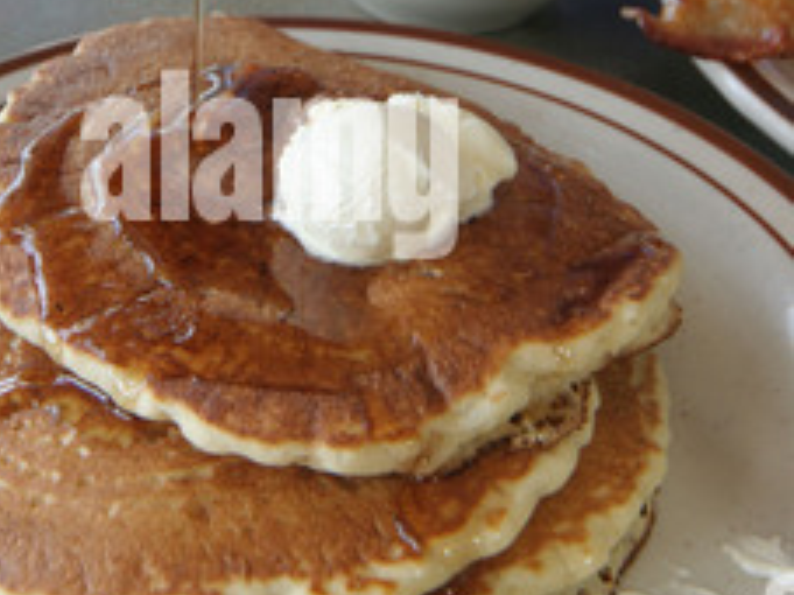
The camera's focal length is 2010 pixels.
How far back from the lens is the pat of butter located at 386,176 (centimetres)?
approximately 41.9 centimetres
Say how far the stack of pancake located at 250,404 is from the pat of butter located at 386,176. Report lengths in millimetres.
approximately 59 millimetres
